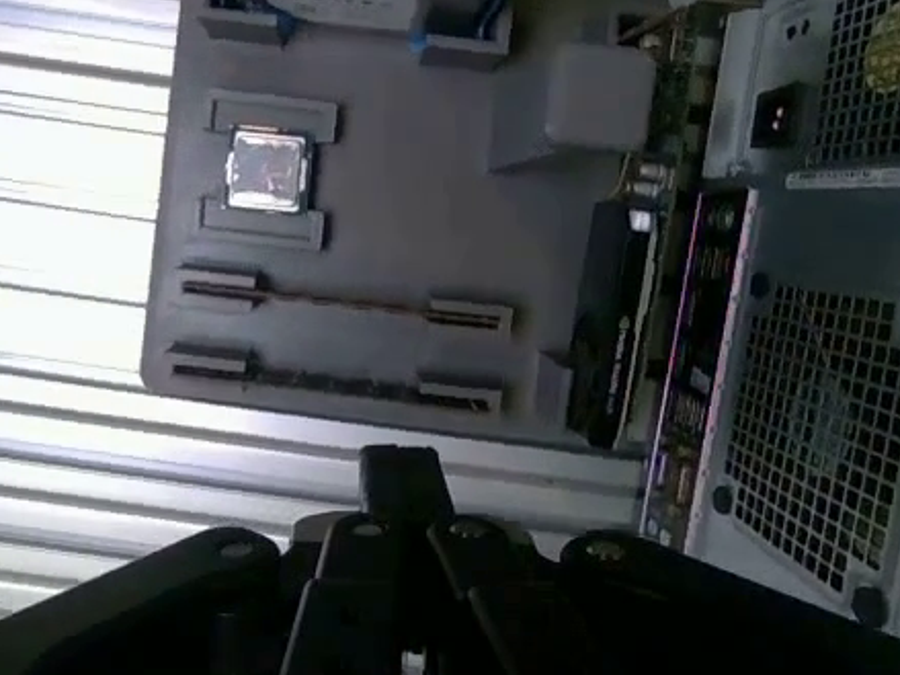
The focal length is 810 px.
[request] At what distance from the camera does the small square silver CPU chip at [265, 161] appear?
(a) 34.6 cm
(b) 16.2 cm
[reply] (a)
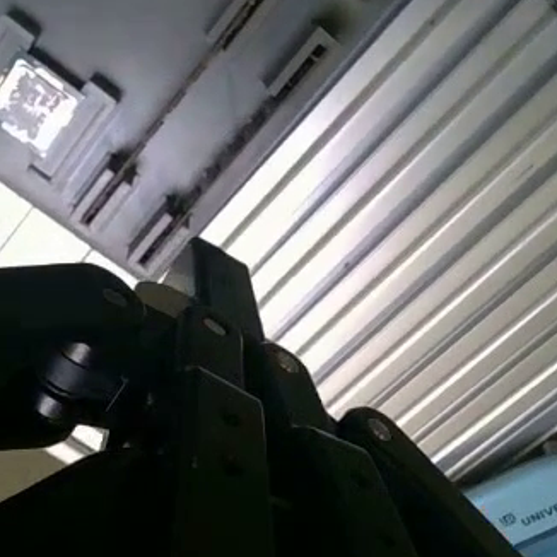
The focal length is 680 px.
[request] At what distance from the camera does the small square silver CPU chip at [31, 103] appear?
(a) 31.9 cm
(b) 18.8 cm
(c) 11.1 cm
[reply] (a)
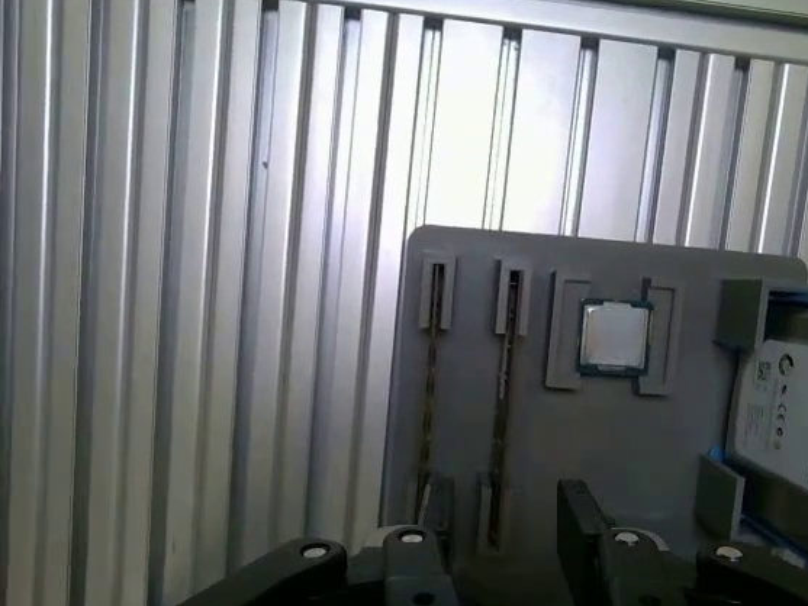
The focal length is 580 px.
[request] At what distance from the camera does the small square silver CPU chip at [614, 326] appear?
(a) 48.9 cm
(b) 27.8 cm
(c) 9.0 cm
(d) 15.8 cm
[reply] (b)
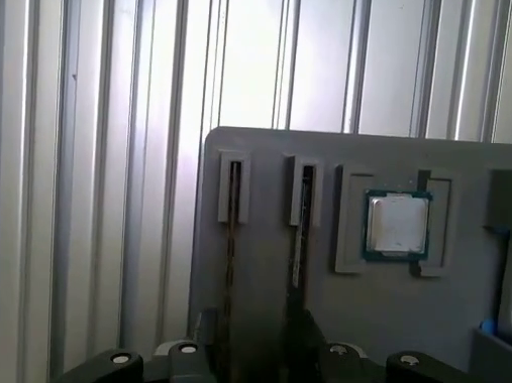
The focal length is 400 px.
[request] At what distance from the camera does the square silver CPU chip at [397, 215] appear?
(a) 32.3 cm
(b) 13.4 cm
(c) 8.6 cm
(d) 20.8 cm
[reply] (d)
